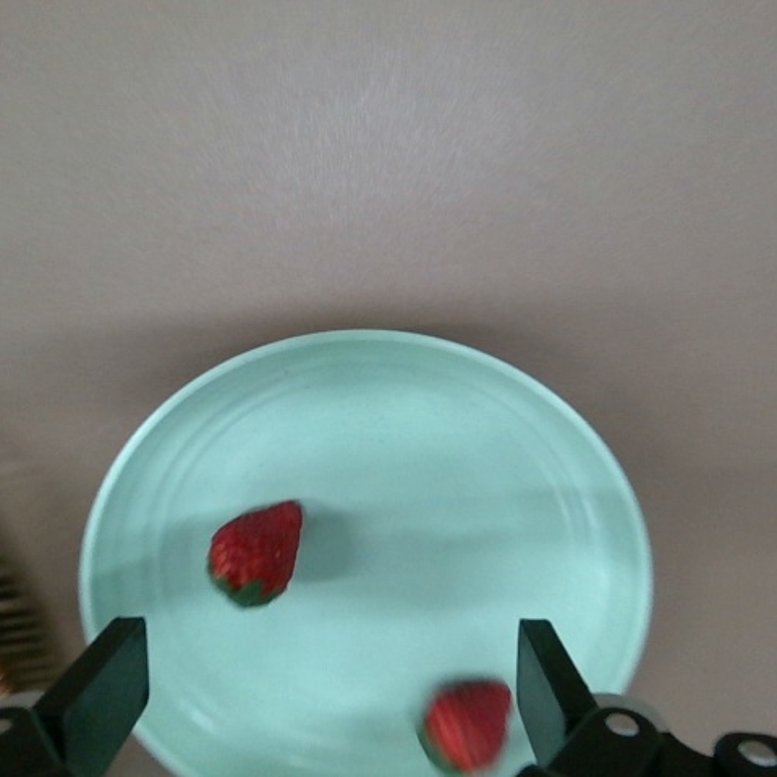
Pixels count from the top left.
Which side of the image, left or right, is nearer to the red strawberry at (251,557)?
left
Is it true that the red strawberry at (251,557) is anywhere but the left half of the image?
no
